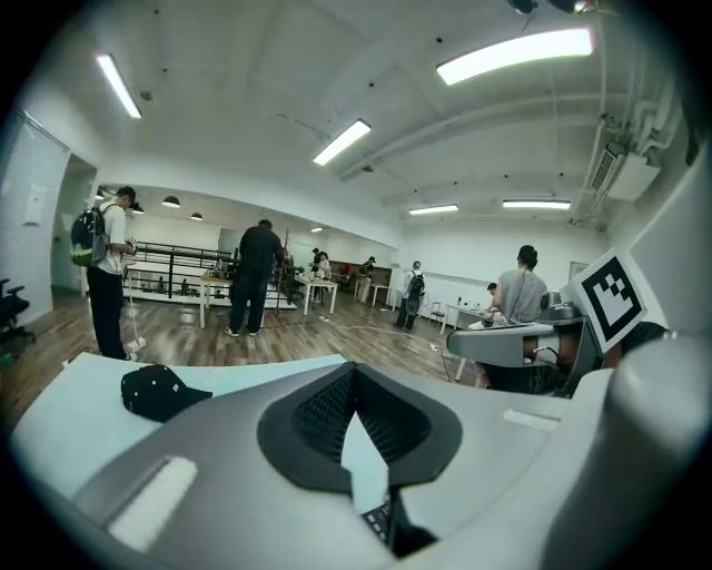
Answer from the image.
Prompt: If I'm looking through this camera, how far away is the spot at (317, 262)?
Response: 4.71 metres

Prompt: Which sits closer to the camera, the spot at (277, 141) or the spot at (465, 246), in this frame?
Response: the spot at (277, 141)

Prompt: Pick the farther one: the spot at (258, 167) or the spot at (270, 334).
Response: the spot at (258, 167)

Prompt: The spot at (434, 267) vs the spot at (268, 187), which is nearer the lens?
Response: the spot at (268, 187)

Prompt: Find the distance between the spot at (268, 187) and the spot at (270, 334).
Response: 2.88 metres

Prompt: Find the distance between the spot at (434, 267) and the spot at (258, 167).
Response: 5.19 metres

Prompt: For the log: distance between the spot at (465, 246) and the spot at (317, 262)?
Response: 4.21 metres

